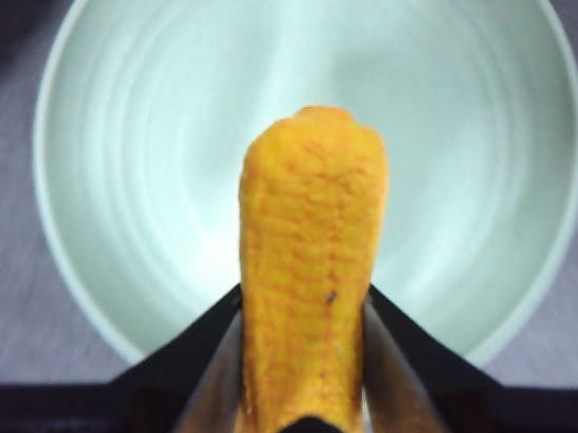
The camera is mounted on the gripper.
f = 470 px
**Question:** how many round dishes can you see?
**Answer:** there's one round dish.

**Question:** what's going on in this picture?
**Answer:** a gripper is holding something that looks like a corn cob above a round dish on a grey surface.

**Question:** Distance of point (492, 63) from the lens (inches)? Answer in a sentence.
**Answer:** From where the picture was taken, point (492, 63) is about 7.1 in away.

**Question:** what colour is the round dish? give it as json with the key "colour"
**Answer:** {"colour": "pale green"}

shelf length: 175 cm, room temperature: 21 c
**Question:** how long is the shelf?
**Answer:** 175 cm

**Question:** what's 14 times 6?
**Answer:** it's 84

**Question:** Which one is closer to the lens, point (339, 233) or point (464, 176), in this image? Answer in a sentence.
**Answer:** In the depth comparison of point (339, 233) and point (464, 176), the closer one is point (339, 233).

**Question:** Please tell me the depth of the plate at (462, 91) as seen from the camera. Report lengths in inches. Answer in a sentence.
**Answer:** The plate at (462, 91) has a depth from the camera of 7.4 in.

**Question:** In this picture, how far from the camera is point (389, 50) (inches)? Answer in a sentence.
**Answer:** As far as I can tell, point (389, 50) is 7.2 in from the camera.

